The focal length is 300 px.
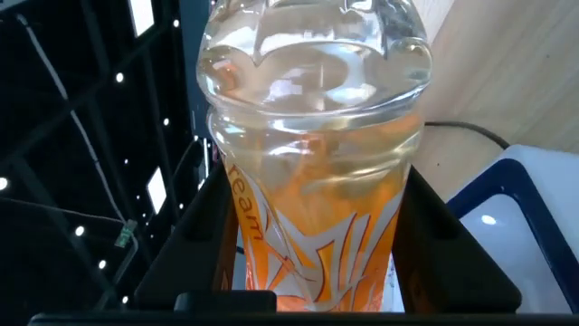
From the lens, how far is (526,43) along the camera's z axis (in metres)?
0.241

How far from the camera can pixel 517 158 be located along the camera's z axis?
0.444ft

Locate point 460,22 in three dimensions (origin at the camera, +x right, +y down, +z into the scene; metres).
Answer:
(0.208, -0.170, 0.354)

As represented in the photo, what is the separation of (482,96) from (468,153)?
5.6cm

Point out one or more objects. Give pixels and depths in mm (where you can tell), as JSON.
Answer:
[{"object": "bottle", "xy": [311, 136]}, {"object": "scanner", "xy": [516, 208], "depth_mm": 133}]

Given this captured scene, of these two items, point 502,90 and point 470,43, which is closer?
point 502,90

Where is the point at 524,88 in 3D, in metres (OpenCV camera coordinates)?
(0.189, -0.060, 0.234)

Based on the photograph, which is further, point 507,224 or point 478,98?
point 478,98

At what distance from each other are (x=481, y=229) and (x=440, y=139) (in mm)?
222

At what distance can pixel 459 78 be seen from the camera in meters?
0.333

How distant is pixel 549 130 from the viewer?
0.663ft

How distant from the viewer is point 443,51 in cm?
38.1

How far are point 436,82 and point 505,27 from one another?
114mm

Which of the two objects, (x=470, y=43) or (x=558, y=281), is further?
(x=470, y=43)

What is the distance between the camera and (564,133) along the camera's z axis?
19.1 centimetres

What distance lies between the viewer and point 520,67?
0.242m

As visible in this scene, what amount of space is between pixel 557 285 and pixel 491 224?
3.8 cm

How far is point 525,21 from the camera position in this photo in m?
0.249
